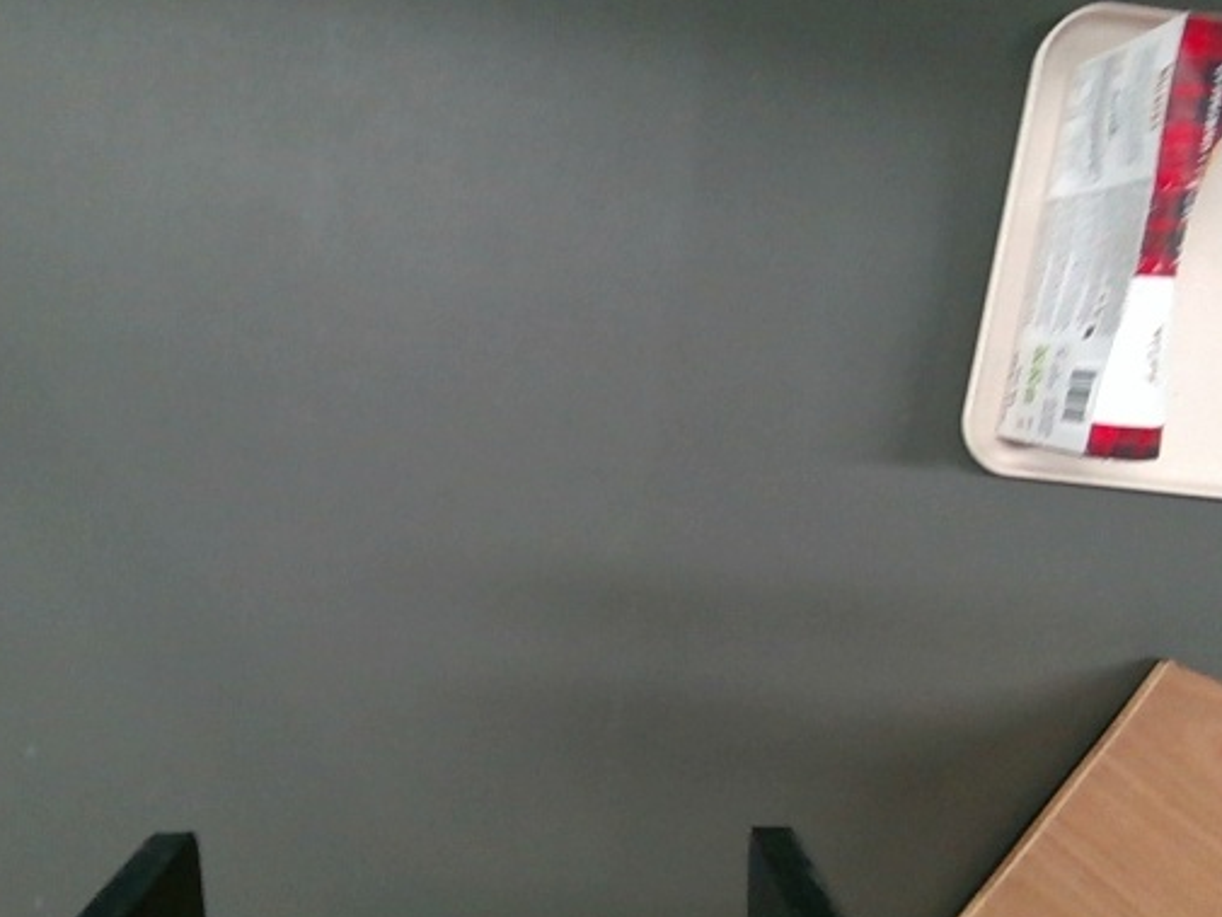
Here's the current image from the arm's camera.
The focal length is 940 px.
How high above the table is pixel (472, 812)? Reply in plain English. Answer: Its height is 0.0 cm.
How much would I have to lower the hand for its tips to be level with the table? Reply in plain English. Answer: The tips are 42.4 cm up.
